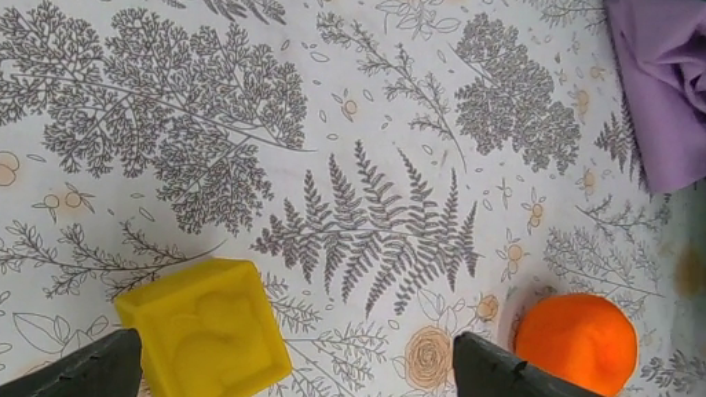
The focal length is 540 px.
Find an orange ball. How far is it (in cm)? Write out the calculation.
Position in the image: (575, 337)
Endpoints: (526, 314), (636, 361)
Apparent size = sqrt((636 - 526)^2 + (361 - 314)^2) = 120 px
Actual size ≈ 7.2 cm
Distance = focal length * actual size / apparent size = 540 * 7.2 / 120 = 32.4 cm
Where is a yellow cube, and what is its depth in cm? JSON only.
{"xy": [214, 349], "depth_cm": 21.9}
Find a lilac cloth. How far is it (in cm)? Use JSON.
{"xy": [676, 40], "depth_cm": 35.7}
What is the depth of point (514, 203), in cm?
36.4
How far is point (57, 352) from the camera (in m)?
0.240
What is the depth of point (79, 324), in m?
0.244
